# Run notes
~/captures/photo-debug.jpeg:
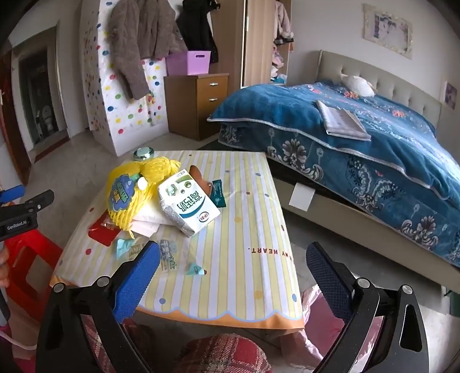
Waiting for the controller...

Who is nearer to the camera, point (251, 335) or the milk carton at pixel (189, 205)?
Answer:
the milk carton at pixel (189, 205)
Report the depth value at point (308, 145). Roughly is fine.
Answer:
approximately 0.54 meters
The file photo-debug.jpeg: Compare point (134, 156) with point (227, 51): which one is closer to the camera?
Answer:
point (134, 156)
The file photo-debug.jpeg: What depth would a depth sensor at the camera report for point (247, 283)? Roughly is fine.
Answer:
approximately 0.25 meters
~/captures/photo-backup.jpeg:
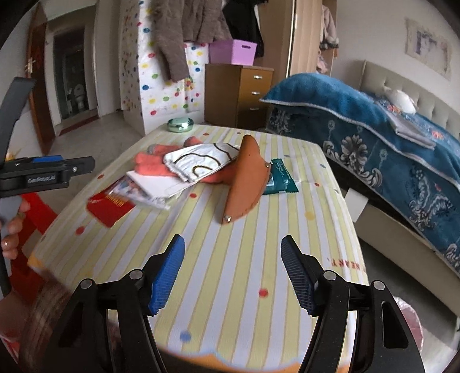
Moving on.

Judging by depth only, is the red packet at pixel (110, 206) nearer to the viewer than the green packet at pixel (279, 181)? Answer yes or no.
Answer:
yes
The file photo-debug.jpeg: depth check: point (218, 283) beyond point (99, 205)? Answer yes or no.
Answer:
no
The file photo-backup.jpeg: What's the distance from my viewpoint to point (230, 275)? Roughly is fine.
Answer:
approximately 0.16 meters
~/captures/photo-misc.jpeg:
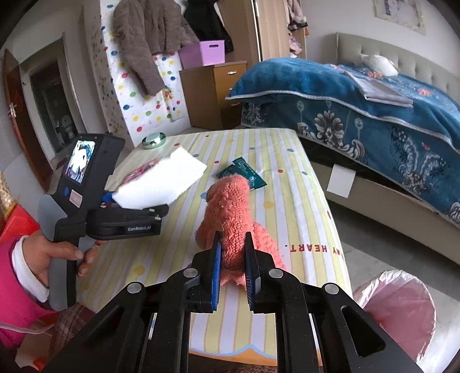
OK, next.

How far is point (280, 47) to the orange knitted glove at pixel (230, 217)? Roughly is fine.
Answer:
approximately 1.94 meters
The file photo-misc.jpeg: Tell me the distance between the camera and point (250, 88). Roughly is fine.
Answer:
approximately 0.49 meters
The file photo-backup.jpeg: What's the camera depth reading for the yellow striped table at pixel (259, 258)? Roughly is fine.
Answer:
approximately 0.18 meters
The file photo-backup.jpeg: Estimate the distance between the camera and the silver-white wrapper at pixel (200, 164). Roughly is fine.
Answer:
approximately 0.26 meters
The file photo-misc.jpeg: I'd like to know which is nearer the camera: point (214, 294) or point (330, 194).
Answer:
point (214, 294)
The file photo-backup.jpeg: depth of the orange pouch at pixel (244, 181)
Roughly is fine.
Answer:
approximately 0.24 meters
